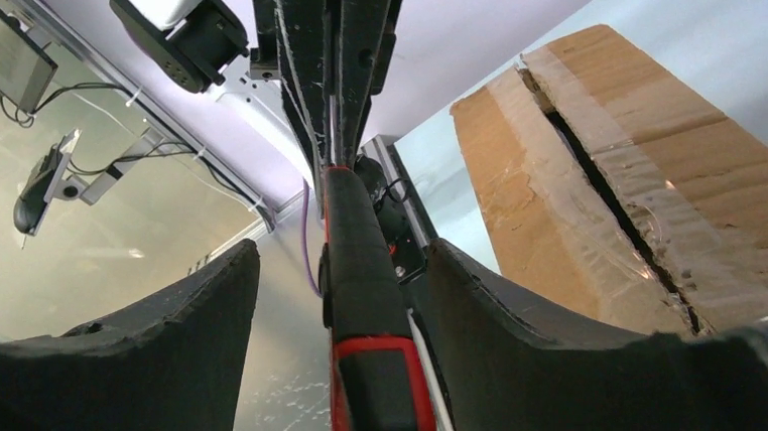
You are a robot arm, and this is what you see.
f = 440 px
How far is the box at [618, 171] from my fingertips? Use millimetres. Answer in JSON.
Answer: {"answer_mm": 165}
